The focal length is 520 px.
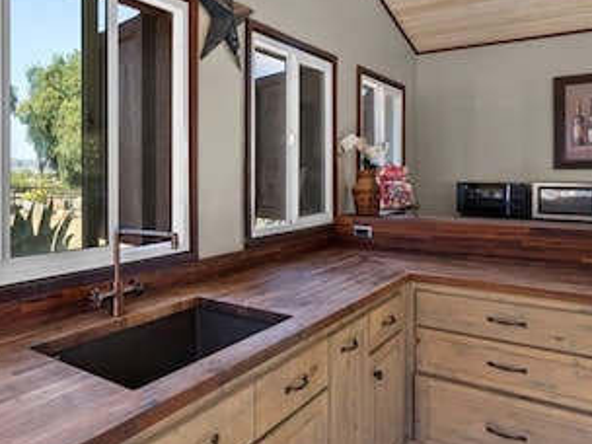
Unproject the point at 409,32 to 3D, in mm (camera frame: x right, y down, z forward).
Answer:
(834, -1482, 4182)

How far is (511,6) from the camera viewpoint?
12.4 ft

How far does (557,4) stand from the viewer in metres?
3.74

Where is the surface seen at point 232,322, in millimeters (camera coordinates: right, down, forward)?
(-229, 334, 1794)

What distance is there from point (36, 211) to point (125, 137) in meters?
0.70

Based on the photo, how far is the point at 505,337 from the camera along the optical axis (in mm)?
2335

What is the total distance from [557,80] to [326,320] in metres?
3.30

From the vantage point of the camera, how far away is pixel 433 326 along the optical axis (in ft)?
8.01

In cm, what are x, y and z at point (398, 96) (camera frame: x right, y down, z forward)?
(75, -100, 425)

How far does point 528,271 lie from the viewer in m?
2.63

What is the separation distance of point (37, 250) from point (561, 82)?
390 cm

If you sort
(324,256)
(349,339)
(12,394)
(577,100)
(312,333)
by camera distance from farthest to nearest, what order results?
(577,100) → (324,256) → (349,339) → (312,333) → (12,394)

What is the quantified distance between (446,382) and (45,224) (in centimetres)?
177

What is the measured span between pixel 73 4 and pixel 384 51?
9.10ft

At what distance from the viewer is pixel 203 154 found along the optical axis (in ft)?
6.93

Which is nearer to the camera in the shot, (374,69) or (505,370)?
(505,370)

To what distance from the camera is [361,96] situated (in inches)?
141

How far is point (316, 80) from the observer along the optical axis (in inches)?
125

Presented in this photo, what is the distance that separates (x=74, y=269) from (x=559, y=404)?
1.84 metres

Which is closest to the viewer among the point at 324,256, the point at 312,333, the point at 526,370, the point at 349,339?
the point at 312,333

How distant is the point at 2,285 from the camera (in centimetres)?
131

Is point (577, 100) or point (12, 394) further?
point (577, 100)
